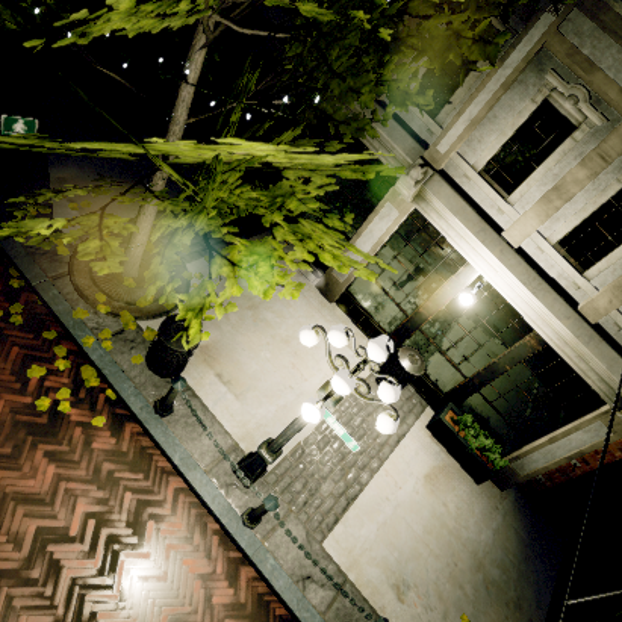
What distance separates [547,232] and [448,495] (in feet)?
16.3

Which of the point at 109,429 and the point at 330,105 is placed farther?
the point at 109,429

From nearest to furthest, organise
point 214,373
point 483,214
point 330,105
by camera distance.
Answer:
point 330,105, point 483,214, point 214,373

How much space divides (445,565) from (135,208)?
27.1 ft

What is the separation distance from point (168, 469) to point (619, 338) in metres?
6.88

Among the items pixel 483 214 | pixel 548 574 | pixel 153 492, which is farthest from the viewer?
pixel 548 574

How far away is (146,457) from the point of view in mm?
7035

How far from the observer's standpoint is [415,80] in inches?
245

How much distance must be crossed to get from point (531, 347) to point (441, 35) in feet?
19.9

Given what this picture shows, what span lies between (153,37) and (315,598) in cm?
1115

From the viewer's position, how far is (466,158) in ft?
24.1

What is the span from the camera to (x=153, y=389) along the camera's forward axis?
7.46m

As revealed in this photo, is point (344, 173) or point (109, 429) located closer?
point (344, 173)

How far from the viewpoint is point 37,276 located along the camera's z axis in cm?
763

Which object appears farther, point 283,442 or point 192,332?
point 283,442

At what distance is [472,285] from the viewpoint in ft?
26.7

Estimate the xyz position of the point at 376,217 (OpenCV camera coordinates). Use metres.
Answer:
(1.20, -1.72, 8.61)

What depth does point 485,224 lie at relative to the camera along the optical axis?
7283mm

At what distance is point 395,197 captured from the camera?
8181 mm

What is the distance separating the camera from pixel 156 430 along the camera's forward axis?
714 centimetres

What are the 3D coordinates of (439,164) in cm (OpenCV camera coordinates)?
(207, -235, 745)

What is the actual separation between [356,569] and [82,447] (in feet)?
13.8

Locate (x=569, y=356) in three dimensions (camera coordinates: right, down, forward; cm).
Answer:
(409, 70, 737)
